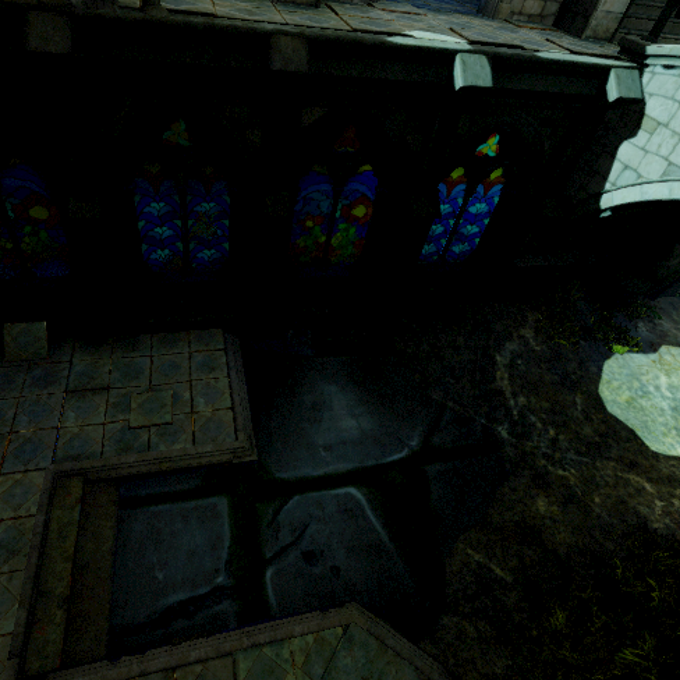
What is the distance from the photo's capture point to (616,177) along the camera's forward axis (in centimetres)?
932

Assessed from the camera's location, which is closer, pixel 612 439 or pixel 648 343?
pixel 612 439

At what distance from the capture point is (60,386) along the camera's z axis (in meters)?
8.56

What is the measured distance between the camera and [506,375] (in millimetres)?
10773

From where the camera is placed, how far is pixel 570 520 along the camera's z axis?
895 cm

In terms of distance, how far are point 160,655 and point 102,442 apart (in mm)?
3573

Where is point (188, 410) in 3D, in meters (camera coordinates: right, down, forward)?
(-3.06, 1.37, 8.79)

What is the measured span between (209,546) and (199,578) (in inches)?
19.1

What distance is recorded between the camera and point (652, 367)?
479 inches

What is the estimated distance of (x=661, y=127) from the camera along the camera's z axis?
8406mm

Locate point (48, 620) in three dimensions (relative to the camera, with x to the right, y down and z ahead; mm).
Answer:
(-4126, 3916, 6207)

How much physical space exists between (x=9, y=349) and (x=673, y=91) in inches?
530

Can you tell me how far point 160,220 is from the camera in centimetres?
2054

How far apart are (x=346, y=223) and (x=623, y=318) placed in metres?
23.7

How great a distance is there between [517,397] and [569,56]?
6889mm

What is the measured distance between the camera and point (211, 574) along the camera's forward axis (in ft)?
23.7

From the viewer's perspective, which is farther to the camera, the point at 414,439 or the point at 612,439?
the point at 612,439

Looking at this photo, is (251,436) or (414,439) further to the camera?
(414,439)

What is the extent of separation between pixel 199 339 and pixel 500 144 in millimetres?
7865

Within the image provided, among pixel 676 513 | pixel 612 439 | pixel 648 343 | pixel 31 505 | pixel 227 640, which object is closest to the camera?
pixel 227 640

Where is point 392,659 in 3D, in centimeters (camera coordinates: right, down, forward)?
(70, 454, 674)

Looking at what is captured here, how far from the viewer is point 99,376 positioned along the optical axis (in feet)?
29.1

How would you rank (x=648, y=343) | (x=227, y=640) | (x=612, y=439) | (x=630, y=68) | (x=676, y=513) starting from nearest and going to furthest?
(x=227, y=640) < (x=630, y=68) < (x=676, y=513) < (x=612, y=439) < (x=648, y=343)
